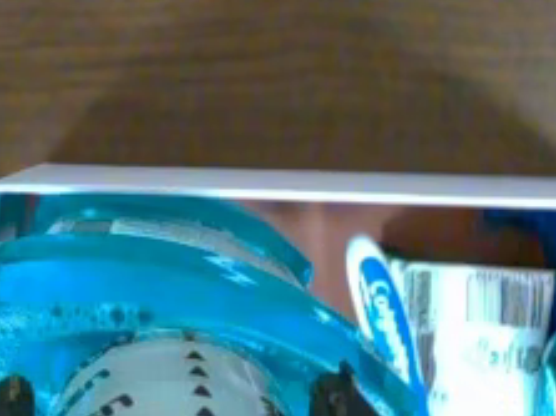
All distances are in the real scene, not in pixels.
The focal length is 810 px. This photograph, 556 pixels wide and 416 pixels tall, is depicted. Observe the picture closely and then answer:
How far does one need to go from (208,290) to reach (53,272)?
0.88 inches

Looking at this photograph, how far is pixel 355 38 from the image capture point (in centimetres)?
27.7

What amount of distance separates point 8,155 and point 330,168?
0.11 m

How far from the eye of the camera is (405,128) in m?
0.28

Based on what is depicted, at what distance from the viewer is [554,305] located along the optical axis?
0.26m

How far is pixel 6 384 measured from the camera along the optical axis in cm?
8.9

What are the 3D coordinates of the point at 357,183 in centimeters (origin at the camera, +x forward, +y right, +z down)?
(22.6, 2.1, -0.7)

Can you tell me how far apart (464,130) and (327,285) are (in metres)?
0.07

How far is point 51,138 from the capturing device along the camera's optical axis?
0.877 ft

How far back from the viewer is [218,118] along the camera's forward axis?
0.897 feet

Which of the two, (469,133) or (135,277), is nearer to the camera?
(135,277)

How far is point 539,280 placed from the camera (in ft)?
0.85

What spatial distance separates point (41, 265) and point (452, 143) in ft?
0.64

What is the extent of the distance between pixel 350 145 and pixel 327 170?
0.01 metres

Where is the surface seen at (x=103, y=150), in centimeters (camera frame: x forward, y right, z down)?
(27.0, -6.0, -2.0)

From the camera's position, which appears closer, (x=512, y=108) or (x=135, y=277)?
(x=135, y=277)

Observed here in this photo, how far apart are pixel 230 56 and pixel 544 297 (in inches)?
4.92

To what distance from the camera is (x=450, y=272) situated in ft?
0.84

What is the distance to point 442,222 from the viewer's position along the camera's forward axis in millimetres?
283

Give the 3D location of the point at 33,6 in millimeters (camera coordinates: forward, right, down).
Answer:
(262, -83, -68)
